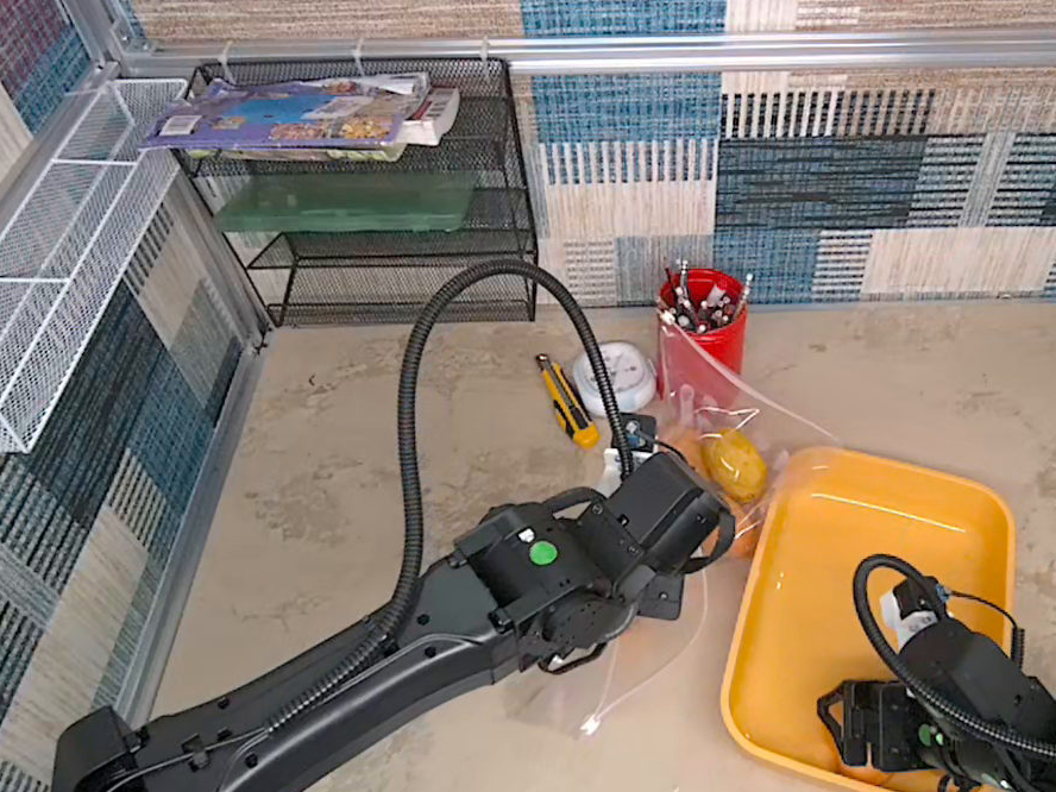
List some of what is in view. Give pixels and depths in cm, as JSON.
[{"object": "yellow lemon-like potato", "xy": [734, 464], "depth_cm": 95.6}, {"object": "orange potato", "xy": [683, 437], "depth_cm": 98.4}, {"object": "red ribbed pen cup", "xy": [702, 312], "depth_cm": 101.5}, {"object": "yellow utility knife", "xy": [569, 408], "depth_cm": 110.2}, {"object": "white round clock", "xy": [628, 377], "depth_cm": 111.9}, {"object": "colourful book on rack", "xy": [345, 115], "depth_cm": 83.1}]
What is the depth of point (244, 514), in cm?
104.1
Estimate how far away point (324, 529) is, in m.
1.026
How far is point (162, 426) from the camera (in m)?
1.049
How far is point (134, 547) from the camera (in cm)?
98.6
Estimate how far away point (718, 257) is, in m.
1.210
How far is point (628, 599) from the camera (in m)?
0.560
